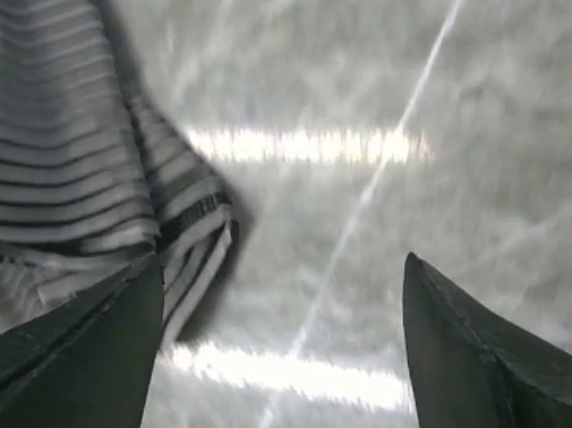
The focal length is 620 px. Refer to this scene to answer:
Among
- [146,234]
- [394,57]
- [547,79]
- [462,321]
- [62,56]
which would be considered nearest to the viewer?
[462,321]

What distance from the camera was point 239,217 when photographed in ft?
0.969

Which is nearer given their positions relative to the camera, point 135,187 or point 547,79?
point 547,79

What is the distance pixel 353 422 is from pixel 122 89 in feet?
0.655

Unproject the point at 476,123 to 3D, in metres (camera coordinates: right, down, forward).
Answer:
(0.078, -0.037, 0.252)

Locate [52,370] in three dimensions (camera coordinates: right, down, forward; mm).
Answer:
(-32, 22, 88)

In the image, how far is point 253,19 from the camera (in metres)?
0.294

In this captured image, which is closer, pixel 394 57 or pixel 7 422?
pixel 7 422

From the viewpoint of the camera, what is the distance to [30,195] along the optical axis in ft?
0.955

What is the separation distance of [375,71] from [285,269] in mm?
97

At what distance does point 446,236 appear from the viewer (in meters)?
0.256

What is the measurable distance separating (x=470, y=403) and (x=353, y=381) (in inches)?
7.46

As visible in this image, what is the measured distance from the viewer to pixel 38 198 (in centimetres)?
29.2

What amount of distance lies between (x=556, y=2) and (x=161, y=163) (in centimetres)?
19.1

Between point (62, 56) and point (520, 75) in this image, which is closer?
point (520, 75)

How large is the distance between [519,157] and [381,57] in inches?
2.86

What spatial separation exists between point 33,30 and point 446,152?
0.223 meters

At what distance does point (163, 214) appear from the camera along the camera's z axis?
0.297 m

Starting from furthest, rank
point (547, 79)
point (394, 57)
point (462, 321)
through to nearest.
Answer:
point (394, 57)
point (547, 79)
point (462, 321)

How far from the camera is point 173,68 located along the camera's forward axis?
1.022 ft

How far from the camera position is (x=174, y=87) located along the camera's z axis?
0.311m

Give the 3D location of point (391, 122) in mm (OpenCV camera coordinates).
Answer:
(45, -40, 267)

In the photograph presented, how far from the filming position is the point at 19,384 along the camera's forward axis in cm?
7.9
